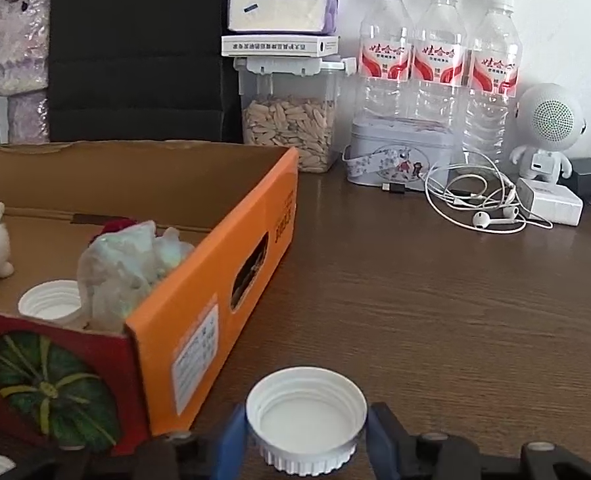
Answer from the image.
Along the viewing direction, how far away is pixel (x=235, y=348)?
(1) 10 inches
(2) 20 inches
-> (1) 10 inches
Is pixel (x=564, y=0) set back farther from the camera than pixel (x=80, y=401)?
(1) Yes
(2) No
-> (1) Yes
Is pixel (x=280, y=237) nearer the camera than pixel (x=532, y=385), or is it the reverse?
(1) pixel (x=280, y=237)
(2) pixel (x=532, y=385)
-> (2) pixel (x=532, y=385)
